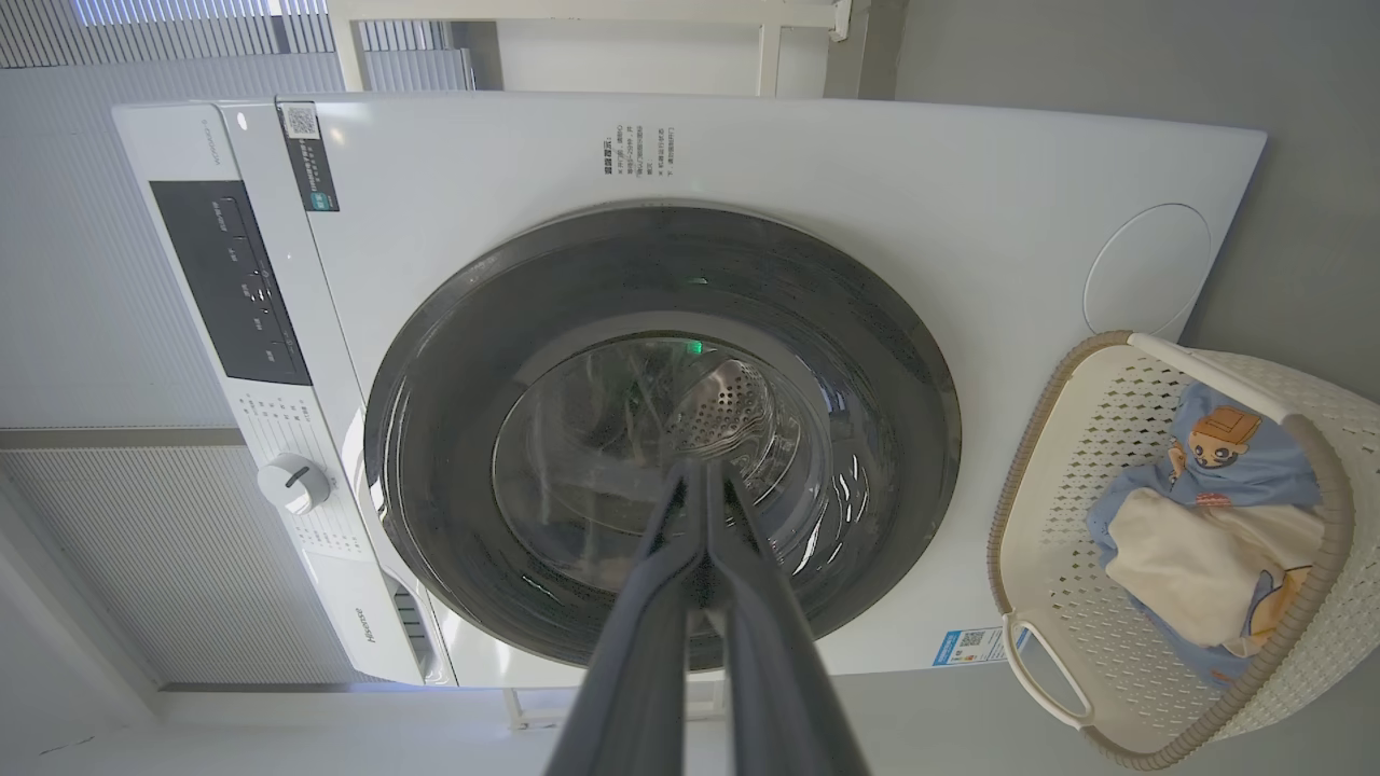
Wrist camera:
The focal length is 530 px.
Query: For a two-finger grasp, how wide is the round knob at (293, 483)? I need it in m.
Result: 0.051m
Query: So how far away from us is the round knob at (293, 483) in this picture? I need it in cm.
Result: 42.9cm
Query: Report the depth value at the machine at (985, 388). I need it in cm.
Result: 43.6cm
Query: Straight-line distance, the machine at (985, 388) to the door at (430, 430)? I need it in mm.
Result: 438mm
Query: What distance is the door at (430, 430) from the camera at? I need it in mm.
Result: 385mm
